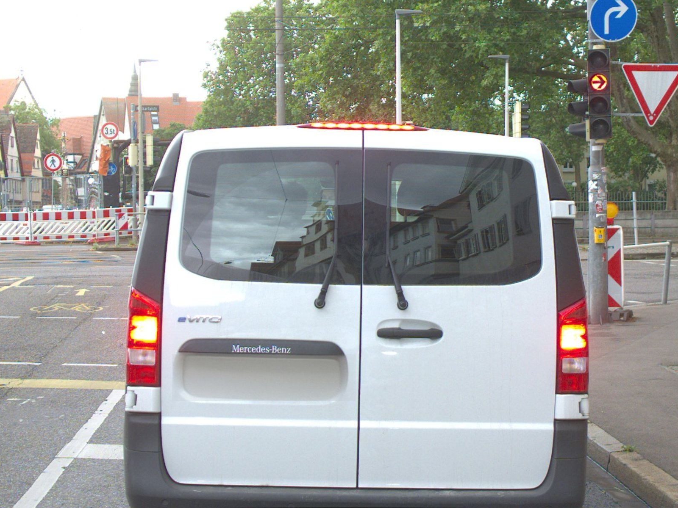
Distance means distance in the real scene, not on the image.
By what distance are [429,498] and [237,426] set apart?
0.78m

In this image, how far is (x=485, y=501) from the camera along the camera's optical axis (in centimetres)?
547

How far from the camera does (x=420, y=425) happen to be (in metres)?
5.43

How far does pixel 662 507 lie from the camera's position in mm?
7678

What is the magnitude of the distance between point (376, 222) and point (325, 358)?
54 cm

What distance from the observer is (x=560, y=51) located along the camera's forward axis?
161ft

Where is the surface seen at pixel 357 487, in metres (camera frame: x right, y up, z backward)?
(0.07, -0.87, -5.45)

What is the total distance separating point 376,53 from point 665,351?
3487 centimetres

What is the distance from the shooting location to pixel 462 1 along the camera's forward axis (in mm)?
43943

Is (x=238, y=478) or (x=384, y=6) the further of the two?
(x=384, y=6)

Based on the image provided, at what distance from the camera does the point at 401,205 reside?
5.50 m

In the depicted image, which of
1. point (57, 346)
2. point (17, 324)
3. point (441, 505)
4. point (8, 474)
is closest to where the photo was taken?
point (441, 505)

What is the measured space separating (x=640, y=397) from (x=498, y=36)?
1217 inches

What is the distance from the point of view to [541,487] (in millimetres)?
5485

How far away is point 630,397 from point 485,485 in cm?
598

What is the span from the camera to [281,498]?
549 cm

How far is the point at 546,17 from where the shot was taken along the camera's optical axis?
142 feet

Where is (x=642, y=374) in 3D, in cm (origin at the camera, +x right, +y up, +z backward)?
(270, -106, -1292)

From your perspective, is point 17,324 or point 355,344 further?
point 17,324

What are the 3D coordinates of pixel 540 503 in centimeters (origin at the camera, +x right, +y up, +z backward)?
(76, -94, -548)

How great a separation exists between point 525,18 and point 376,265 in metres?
37.2

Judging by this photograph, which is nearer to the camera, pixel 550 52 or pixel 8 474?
pixel 8 474

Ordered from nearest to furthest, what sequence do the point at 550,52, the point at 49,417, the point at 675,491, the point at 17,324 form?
the point at 675,491 → the point at 49,417 → the point at 17,324 → the point at 550,52
